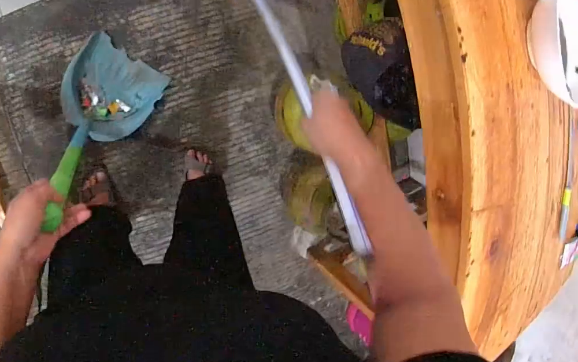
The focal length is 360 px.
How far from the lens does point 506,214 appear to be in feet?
1.620

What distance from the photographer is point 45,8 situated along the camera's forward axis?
2.589 feet

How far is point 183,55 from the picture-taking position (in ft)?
3.321

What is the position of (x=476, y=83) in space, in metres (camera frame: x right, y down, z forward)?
(0.243, -0.114, 0.392)

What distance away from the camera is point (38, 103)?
0.860m

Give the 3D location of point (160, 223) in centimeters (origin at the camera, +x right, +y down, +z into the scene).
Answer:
(-42.3, 14.7, 112.8)

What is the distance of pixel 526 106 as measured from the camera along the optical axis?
1.506 ft

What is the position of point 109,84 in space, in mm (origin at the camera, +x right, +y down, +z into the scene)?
(-525, -288, 930)

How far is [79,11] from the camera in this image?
2.754 feet

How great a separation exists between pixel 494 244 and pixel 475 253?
0.172 ft

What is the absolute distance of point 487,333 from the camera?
600mm

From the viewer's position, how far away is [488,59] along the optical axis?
39.4 cm

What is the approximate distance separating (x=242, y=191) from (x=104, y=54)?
63.9 cm

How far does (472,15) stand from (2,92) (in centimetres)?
119.5

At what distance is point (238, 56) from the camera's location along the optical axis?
1088 millimetres

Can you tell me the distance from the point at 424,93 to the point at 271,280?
1.022 metres
